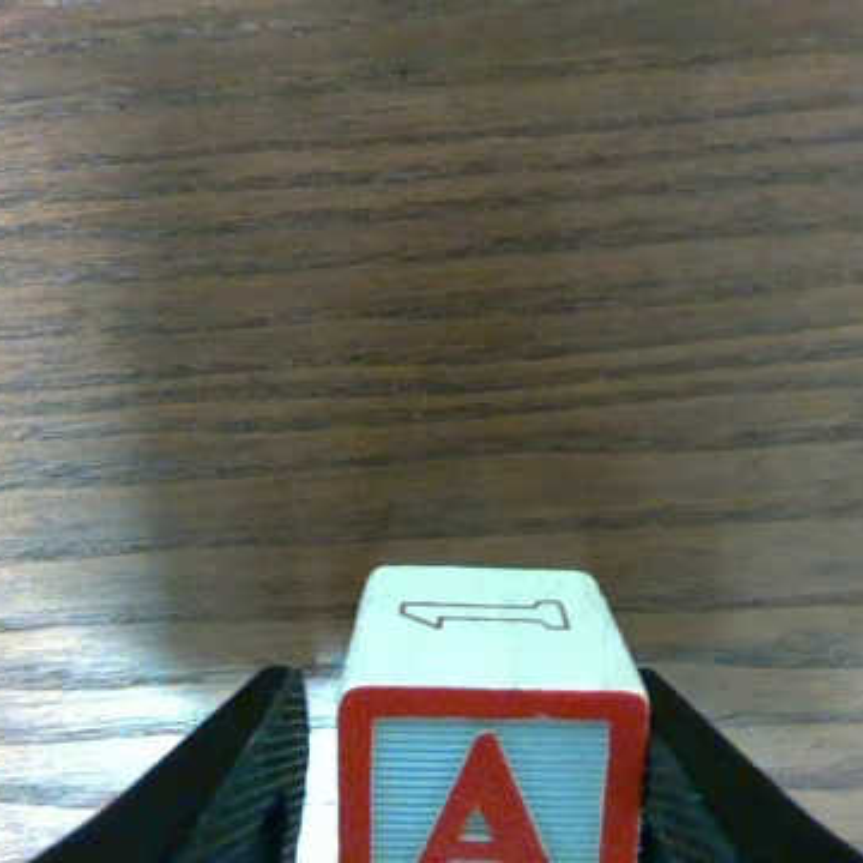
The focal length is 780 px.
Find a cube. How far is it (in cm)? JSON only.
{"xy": [497, 698], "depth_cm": 7.3}
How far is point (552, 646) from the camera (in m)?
0.08
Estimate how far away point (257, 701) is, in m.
0.08
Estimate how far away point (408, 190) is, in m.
0.09
